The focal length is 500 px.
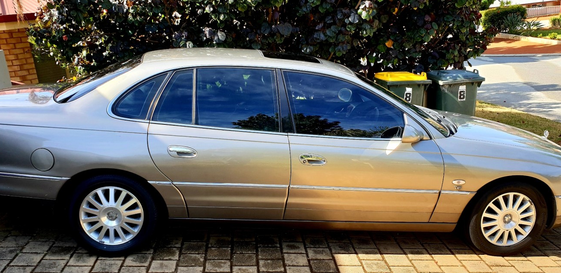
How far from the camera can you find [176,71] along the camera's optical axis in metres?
3.88

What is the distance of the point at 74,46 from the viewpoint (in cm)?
658

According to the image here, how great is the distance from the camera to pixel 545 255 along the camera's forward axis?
4.38 m

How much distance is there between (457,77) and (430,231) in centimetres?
311

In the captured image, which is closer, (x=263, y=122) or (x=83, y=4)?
(x=263, y=122)

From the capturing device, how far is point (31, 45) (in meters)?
11.4

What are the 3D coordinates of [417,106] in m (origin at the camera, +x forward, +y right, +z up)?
(4.72, 1.28, 0.28)

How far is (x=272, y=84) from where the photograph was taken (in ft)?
13.0

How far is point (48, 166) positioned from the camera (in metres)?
3.66

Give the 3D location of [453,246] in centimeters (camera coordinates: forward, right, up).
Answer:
(443, 153, -96)

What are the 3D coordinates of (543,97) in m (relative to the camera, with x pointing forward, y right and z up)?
(12.45, 6.49, 0.95)

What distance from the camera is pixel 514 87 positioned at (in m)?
14.5

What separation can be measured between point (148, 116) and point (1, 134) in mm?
1058

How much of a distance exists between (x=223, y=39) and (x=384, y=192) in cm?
309

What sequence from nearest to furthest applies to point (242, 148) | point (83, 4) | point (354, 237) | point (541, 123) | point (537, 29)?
point (242, 148) < point (354, 237) < point (83, 4) < point (541, 123) < point (537, 29)

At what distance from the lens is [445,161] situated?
3.96 m

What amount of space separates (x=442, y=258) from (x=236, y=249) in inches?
67.7

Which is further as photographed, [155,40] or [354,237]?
[155,40]

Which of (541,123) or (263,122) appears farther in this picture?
(541,123)

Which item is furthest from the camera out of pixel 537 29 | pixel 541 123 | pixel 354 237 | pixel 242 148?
pixel 537 29

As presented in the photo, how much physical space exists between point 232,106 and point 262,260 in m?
1.23

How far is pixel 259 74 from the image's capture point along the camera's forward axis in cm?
398

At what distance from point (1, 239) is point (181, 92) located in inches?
76.4
